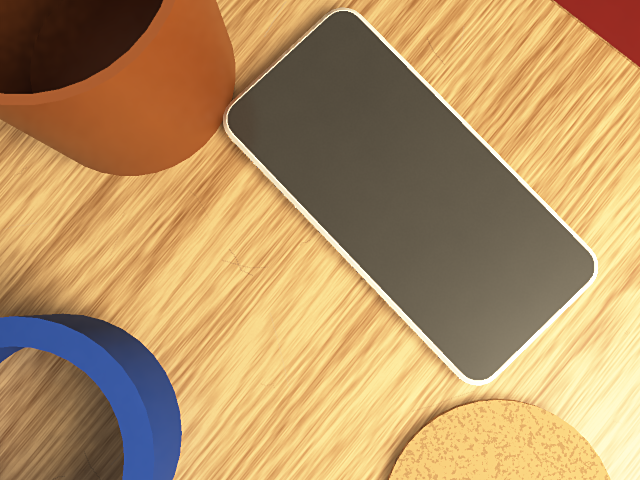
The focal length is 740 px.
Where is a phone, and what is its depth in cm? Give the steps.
Position in the image: (410, 196)
Opposite edges: (277, 59), (542, 331)
Apparent size = sqrt((542 - 277)**2 + (331 - 59)**2) = 380 px
True size ~ 15.1 cm
Distance from the camera = focal length * true size / apparent size = 740 * 15.1 / 380 = 29.4 cm
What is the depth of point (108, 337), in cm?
26.8
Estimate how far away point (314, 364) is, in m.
0.295
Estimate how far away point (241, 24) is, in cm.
30.7
